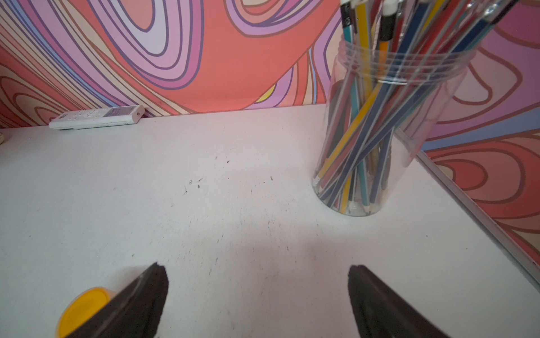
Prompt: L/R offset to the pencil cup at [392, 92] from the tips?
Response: right: 86 mm

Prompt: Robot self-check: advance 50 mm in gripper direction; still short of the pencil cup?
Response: yes

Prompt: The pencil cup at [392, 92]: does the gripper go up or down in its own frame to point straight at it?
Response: up

